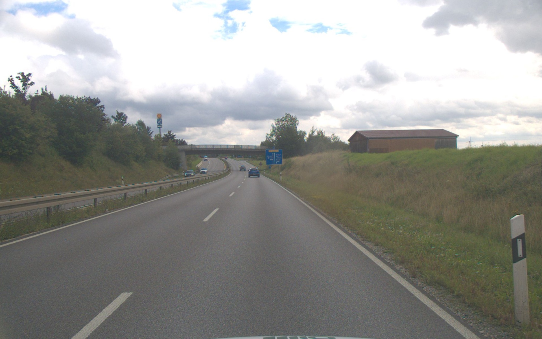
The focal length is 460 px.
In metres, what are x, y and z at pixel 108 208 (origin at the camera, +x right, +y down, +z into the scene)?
(-6.52, 1.55, 17.82)

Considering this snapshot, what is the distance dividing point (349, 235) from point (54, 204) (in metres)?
8.62

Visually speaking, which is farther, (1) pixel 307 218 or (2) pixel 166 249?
(1) pixel 307 218

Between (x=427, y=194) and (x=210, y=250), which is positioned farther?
(x=427, y=194)

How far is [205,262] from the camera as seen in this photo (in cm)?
758

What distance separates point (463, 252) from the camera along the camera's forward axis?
9.22m

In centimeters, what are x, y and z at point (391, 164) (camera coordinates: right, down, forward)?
(711, -13, 2787)

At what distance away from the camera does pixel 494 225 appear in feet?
38.0

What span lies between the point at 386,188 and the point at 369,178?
658 centimetres

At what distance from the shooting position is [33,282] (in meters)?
6.21

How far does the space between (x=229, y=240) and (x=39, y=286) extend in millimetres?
4346

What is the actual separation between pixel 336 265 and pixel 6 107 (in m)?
43.0

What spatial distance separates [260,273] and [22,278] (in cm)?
337

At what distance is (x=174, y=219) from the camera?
13855mm

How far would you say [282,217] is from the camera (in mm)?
14498

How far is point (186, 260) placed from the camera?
7589 mm

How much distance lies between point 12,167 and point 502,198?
4050 centimetres

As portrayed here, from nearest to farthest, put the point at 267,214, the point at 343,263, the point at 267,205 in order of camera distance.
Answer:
the point at 343,263 → the point at 267,214 → the point at 267,205

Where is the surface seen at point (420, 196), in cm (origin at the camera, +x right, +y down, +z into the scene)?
(589, 114, 1849)

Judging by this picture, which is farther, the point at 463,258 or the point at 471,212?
the point at 471,212

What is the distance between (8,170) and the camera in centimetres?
3935

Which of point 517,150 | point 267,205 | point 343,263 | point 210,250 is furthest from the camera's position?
point 267,205

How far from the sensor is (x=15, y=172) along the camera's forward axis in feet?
131
